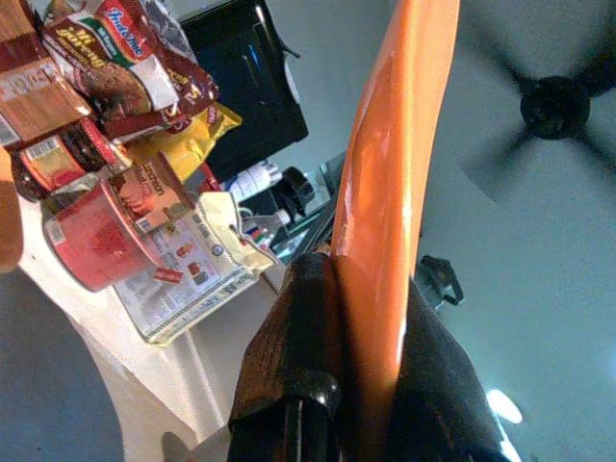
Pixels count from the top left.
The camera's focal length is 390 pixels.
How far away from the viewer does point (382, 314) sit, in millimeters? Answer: Estimated at 60 millimeters.
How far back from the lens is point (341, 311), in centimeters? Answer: Its depth is about 6.9 centimeters.
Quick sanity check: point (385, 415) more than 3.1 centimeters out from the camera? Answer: Yes
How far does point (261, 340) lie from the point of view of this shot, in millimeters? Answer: Roughly 65 millimeters.
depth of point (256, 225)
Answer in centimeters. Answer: Looks like 66.4 centimeters.
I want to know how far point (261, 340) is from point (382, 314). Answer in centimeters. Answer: Around 2.0 centimeters, point to point.
